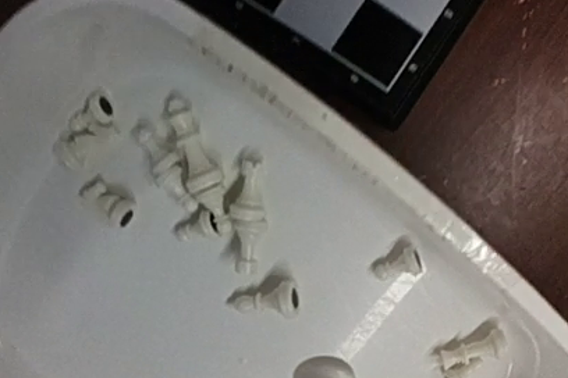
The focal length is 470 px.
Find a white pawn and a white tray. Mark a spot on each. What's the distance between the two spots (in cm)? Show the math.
White pawn: at (248, 210), depth ≈ 22.8 cm
White tray: at (68, 349), depth ≈ 25.1 cm
Offset in the image plane ≈ 15.0 cm
Depth offset = 25.1 - 22.8 = 2.3 cm
Straight-line distance = √(offset in the image plane² + depth offset²) = √(15.0² + 2.3²) = 15.2 cm
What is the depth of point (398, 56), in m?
0.210
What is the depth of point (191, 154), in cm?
22.5
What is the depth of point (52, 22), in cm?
14.2
